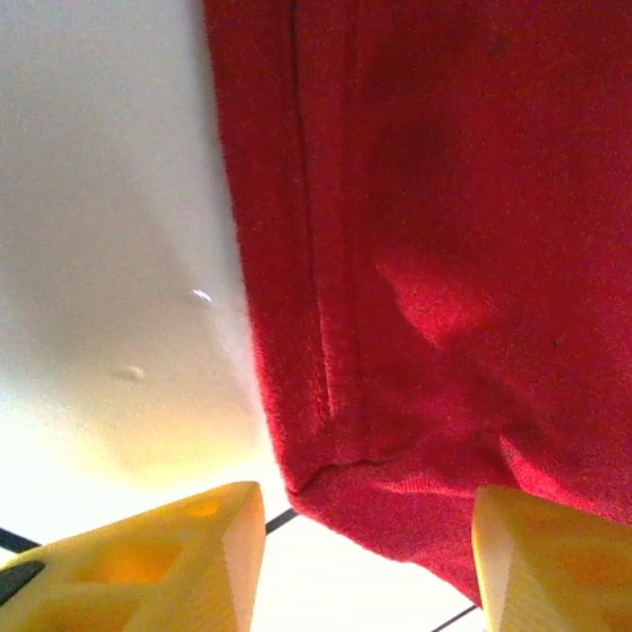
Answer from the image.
Prompt: How far in front of the end effector tip, along its axis, is the red cloth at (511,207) (mm)? Roughly is fine. Digits only.
Response: 17

Prompt: Determine the lateral and vertical displacement of the end effector required to align it with the red cloth in the tool frame. Answer in mm. Roughly is fine. Digits only. Positive means right and up.
Response: (+23, +51)

